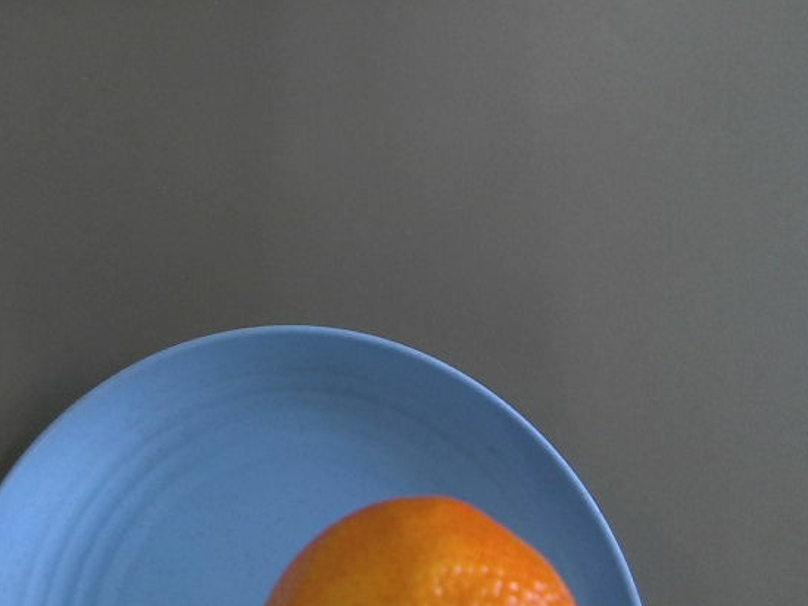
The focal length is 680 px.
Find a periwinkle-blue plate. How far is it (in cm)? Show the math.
Pixel: (155, 514)
Edges: (6, 479), (577, 479)
Apparent size = 577 - 6 = 571 px
Actual size ≈ 18.9 cm
Distance = focal length · actual size / apparent size = 680 · 18.9 / 571 = 22.5 cm
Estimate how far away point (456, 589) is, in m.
0.12
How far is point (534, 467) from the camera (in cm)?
22.3
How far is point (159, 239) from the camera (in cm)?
27.1
